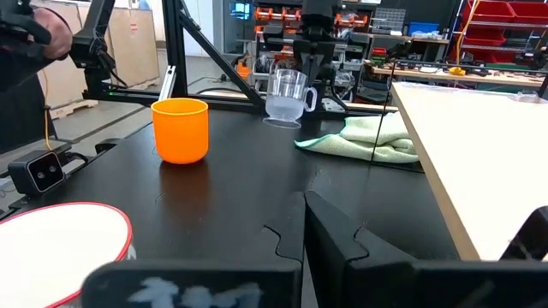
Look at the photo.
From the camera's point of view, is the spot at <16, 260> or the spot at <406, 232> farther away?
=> The spot at <406, 232>
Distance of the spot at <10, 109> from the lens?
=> 2.08 metres
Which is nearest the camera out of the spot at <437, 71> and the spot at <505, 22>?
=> The spot at <437, 71>
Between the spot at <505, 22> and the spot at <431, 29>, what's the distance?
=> 0.84 metres
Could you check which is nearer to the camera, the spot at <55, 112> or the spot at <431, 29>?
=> The spot at <55, 112>
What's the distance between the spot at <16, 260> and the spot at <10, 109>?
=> 2.73 metres
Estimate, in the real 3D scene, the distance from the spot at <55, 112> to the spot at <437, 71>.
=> 3.60 metres
